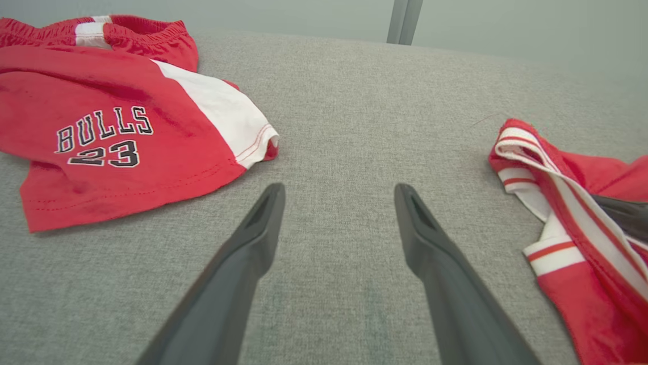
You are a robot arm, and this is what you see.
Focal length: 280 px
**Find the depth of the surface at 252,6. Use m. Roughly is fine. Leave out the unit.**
0.64

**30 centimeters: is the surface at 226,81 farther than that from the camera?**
No

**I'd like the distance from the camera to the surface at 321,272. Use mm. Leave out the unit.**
147

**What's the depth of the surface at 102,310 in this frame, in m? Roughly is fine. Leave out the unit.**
0.13

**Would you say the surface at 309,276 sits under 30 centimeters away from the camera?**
Yes

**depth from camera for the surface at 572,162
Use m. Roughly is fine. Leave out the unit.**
0.18

